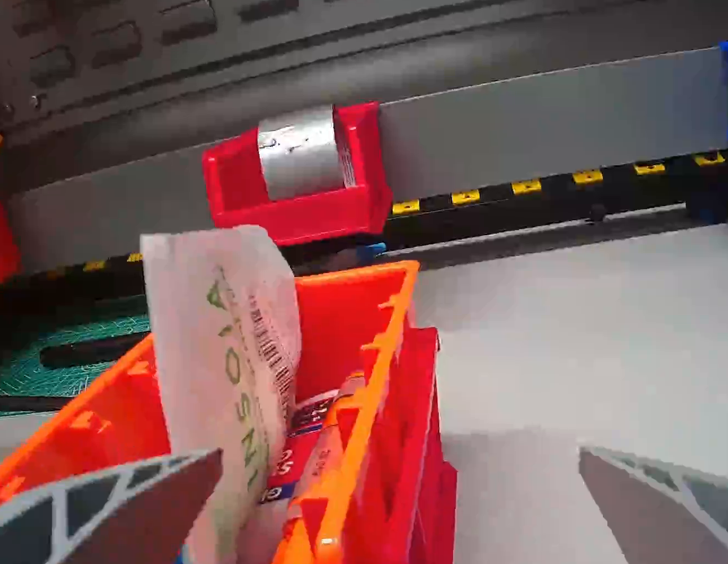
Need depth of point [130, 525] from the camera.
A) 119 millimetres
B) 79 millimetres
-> B
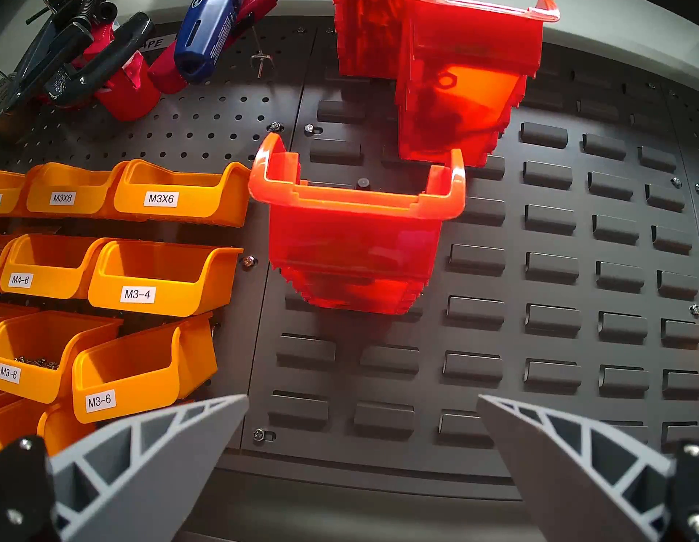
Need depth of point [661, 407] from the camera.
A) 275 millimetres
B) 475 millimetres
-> A
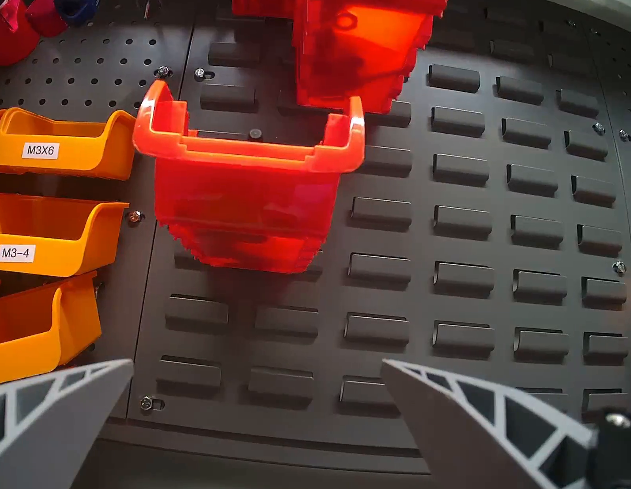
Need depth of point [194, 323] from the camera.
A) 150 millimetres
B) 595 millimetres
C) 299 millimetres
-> C
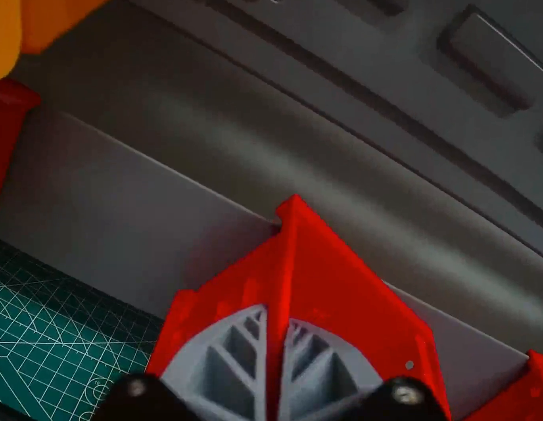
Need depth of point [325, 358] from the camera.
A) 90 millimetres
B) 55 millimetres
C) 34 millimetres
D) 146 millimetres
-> A
